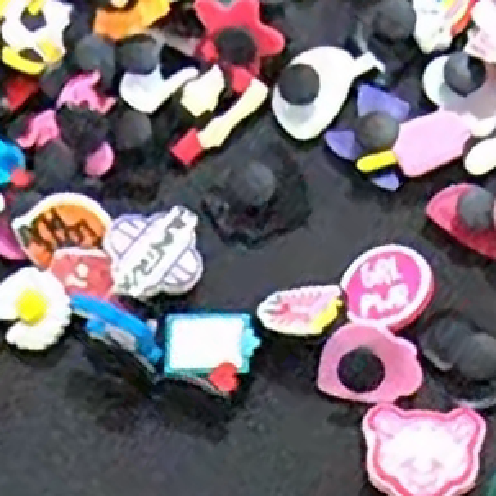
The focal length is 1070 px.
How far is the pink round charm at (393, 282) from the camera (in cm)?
27.8
